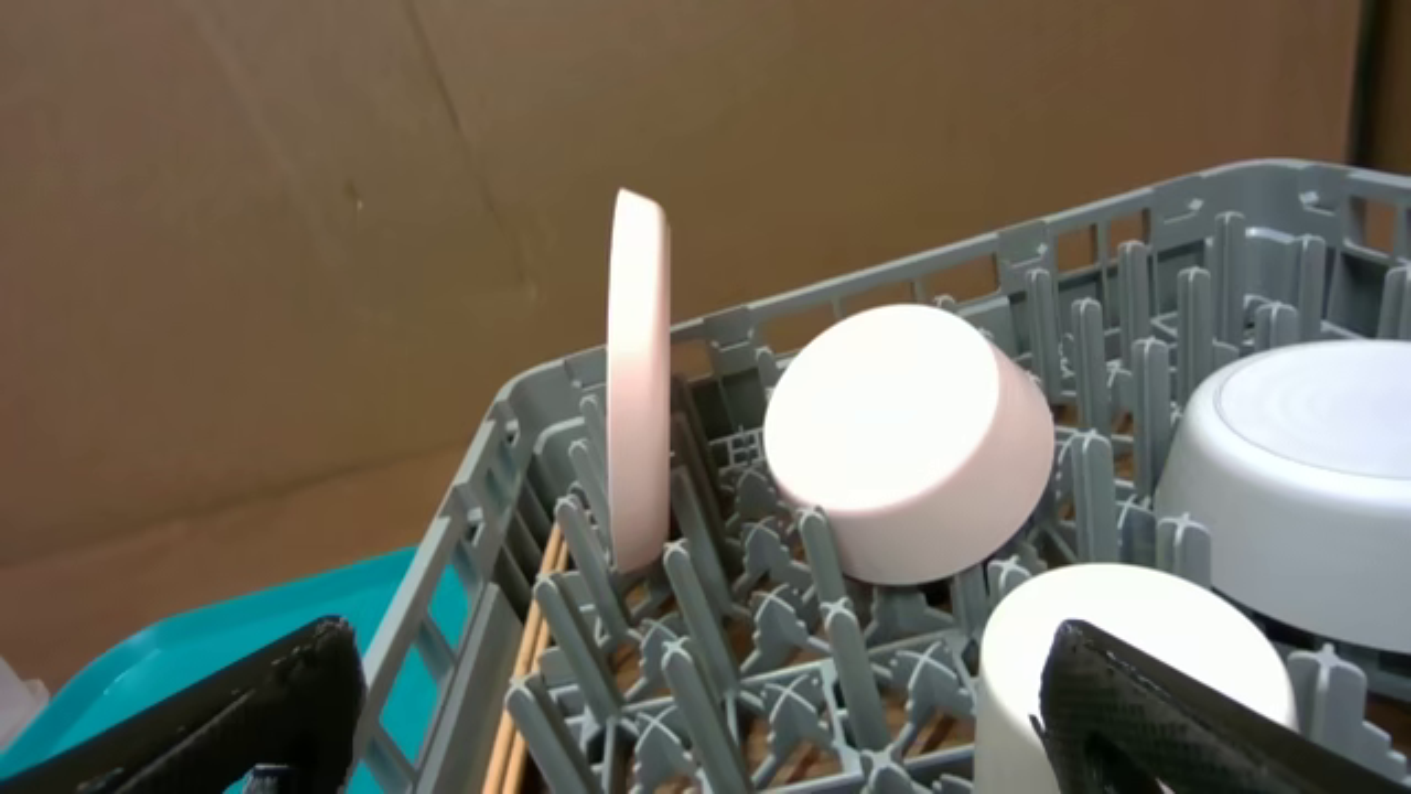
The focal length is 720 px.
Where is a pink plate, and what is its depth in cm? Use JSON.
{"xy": [640, 378], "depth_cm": 26.7}
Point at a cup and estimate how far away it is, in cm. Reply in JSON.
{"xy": [1213, 629], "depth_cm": 14.9}
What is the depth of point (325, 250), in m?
0.580
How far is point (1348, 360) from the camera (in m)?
0.243
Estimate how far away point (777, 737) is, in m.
0.262
